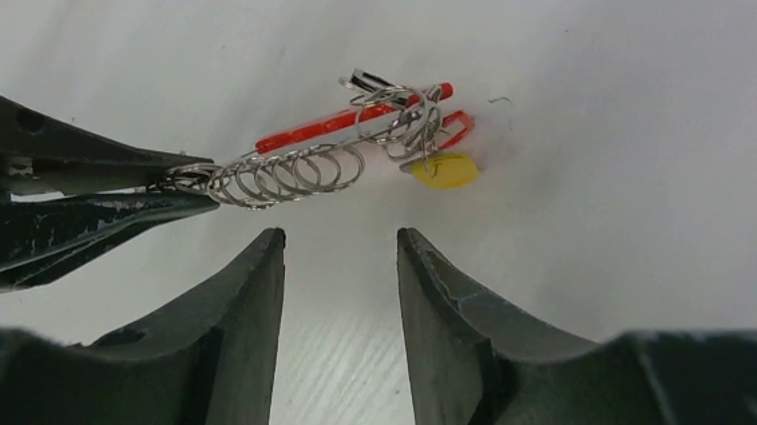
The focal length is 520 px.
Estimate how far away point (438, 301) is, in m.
0.092
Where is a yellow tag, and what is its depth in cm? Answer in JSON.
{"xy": [447, 170], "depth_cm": 22.3}
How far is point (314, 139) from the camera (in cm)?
26.7
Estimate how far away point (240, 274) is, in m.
0.105
